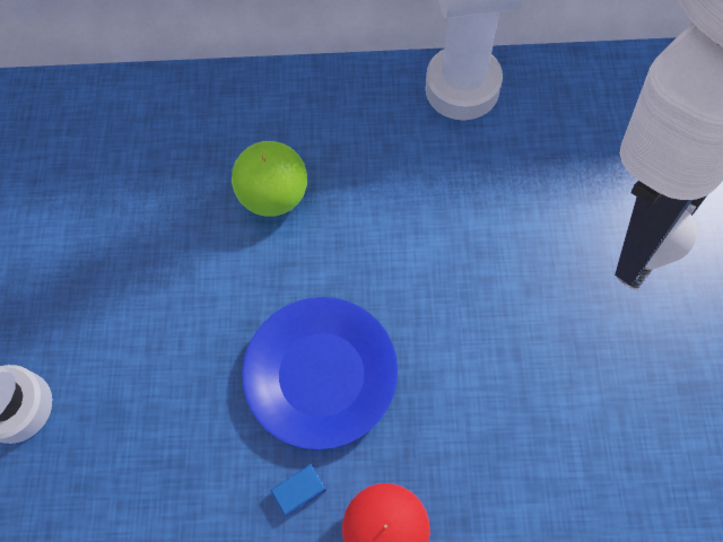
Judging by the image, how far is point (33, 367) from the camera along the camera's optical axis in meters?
0.752

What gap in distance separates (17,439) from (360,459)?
0.340 meters

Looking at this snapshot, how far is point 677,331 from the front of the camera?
744 millimetres

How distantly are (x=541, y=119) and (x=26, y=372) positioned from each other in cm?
62.7

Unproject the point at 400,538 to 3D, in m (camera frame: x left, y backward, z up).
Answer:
(-0.033, -0.611, -0.227)

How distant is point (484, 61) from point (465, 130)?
8.8 centimetres

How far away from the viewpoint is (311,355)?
74.3 centimetres

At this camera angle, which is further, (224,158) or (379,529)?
(224,158)

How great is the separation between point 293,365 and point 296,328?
0.127 feet

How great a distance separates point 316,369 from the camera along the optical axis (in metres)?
0.737

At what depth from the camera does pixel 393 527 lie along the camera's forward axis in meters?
0.613

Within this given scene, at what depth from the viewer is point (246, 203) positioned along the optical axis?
2.517 feet

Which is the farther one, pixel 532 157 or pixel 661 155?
pixel 532 157

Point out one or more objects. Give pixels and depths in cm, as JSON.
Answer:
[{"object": "block", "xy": [298, 490], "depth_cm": 68.1}, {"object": "plate", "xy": [320, 373], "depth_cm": 73.6}]

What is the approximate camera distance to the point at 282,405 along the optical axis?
2.365 feet

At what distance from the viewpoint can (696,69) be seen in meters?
0.226

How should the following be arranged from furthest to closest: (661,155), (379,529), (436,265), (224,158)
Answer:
(224,158), (436,265), (379,529), (661,155)

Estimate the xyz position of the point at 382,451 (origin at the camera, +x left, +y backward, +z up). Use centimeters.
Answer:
(-2.1, -70.8, -17.7)
